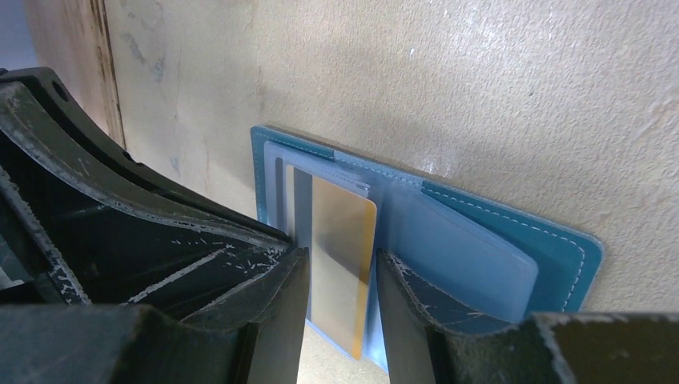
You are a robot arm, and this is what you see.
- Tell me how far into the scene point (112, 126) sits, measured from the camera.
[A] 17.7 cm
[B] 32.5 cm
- [B]
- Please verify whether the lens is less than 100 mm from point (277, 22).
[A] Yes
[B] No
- [B]
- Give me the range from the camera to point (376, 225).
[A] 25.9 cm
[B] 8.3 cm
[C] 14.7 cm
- [C]
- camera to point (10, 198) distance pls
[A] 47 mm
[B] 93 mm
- [B]
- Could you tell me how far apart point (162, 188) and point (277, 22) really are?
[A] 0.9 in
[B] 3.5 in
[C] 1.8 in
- [B]
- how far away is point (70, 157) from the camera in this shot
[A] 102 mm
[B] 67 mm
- [A]
